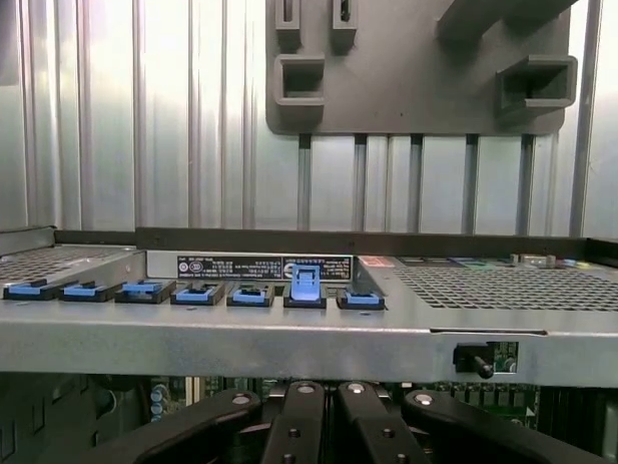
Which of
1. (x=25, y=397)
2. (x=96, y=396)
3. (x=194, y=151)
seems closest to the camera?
(x=25, y=397)

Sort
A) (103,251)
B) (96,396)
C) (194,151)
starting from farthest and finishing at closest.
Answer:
1. (194,151)
2. (103,251)
3. (96,396)

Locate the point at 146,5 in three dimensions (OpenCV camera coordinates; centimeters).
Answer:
(-11.4, -16.0, 27.4)

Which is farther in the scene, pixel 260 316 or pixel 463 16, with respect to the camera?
pixel 463 16

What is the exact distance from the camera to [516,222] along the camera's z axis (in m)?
0.288

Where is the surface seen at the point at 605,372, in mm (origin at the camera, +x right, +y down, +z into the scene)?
(91, 43, 120)

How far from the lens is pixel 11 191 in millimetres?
283

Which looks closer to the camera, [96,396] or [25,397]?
[25,397]

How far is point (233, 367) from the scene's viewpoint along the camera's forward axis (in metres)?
0.120

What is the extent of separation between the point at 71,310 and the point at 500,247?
9.99 inches

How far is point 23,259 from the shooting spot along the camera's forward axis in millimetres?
223

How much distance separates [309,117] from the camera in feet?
0.872

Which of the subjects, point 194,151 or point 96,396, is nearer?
point 96,396

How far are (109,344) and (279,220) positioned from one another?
0.176 meters

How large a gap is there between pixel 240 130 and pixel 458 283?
17.9 centimetres

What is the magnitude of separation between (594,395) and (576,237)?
0.111 metres

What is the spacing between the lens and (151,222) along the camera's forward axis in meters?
0.285

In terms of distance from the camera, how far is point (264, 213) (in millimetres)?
285

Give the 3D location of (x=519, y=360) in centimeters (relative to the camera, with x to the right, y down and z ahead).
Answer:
(6.5, 3.9, 12.1)

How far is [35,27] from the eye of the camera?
0.275 metres

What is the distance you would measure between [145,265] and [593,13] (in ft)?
1.177

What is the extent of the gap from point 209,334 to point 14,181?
0.256m

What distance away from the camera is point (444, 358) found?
0.120 metres
